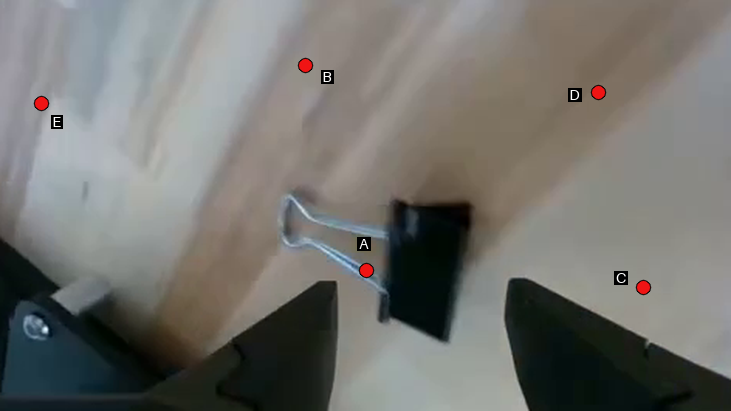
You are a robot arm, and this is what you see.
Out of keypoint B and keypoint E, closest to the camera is keypoint B.
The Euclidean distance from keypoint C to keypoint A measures 7 cm.
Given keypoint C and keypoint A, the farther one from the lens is keypoint A.
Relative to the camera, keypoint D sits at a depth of 10 cm.
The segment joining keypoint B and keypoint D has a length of 7 cm.
